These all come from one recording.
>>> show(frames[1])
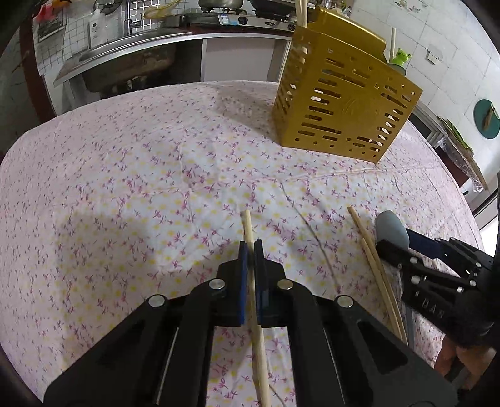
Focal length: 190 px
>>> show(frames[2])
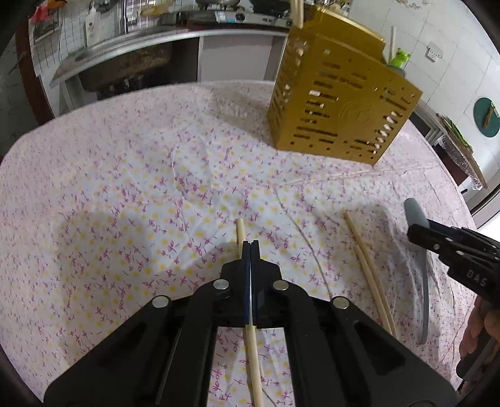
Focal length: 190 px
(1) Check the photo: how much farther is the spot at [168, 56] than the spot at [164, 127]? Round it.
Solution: 17 inches
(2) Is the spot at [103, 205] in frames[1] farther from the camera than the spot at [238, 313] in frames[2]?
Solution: Yes
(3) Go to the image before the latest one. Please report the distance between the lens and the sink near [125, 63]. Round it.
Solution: 19 inches
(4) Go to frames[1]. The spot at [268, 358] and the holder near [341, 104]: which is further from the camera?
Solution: The holder near [341, 104]
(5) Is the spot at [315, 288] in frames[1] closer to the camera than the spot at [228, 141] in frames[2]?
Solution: Yes
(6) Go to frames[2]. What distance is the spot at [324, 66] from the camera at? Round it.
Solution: 5 inches
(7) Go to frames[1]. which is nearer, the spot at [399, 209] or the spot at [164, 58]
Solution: The spot at [399, 209]
